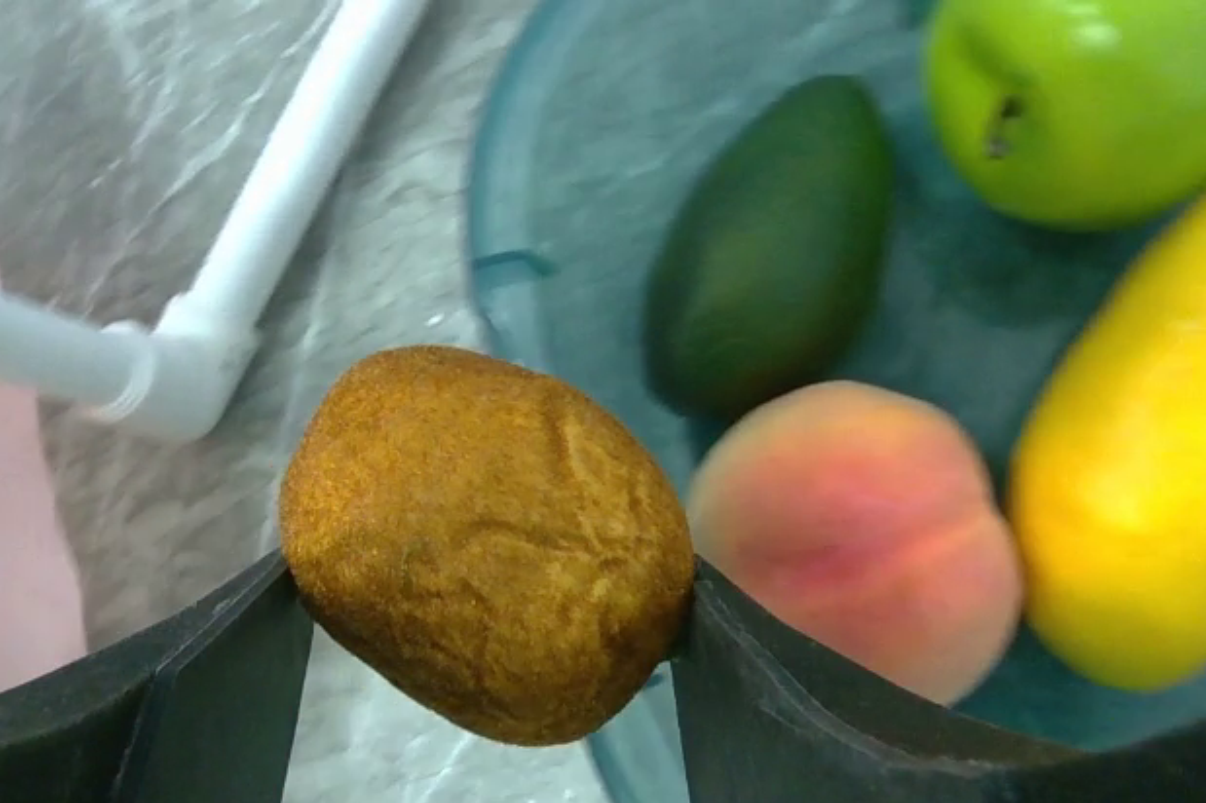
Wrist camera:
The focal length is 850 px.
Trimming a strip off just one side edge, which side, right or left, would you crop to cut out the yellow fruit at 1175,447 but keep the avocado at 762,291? right
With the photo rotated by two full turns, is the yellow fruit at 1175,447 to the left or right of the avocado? right
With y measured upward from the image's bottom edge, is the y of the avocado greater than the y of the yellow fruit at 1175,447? yes
